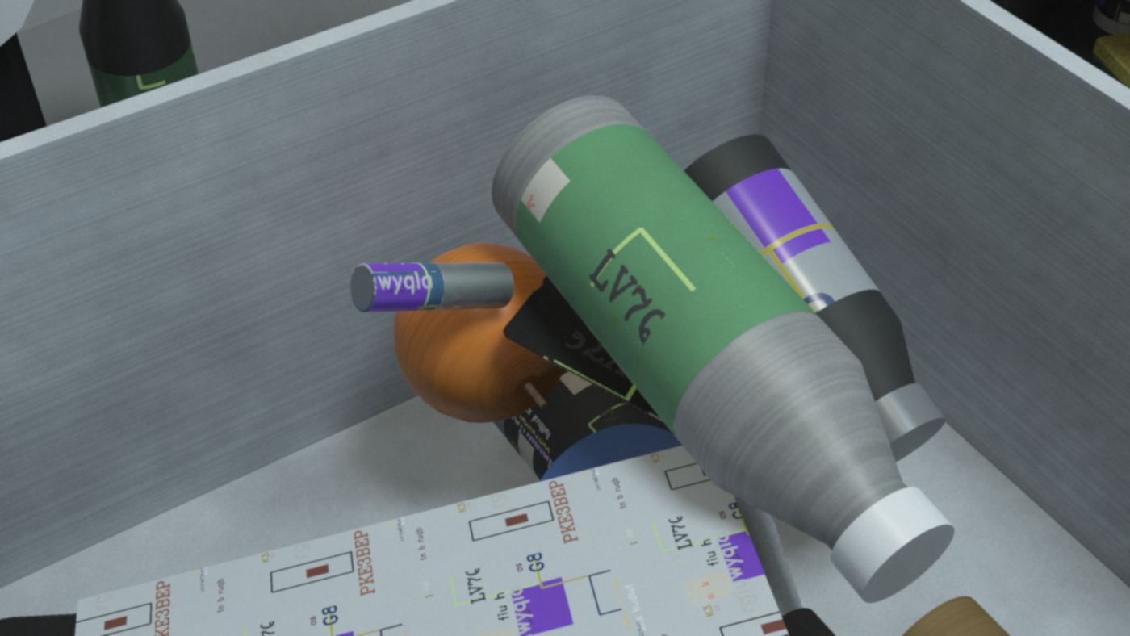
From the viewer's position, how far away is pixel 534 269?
475 mm

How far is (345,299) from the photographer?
514mm

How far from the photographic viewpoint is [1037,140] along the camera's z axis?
0.453 metres

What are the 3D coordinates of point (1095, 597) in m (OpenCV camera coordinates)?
(0.181, 0.095, 0.497)

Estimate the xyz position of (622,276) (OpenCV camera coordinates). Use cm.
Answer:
(1.6, -1.2, 41.3)

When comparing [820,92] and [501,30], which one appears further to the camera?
[820,92]

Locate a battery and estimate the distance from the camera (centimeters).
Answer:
[431, 286], 43.1 centimeters

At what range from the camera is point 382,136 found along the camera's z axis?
478mm

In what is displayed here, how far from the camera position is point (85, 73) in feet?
2.395

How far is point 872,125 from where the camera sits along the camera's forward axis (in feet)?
1.711

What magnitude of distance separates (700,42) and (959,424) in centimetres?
17.2

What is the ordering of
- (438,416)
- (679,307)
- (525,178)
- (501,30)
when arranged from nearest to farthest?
(679,307)
(525,178)
(501,30)
(438,416)

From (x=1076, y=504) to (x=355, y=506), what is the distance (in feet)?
0.834

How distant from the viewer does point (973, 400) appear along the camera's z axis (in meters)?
0.534

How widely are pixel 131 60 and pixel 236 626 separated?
0.285 metres

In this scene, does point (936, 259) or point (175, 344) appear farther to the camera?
point (936, 259)

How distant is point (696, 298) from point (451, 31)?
0.132 m

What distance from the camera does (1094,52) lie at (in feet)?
4.796
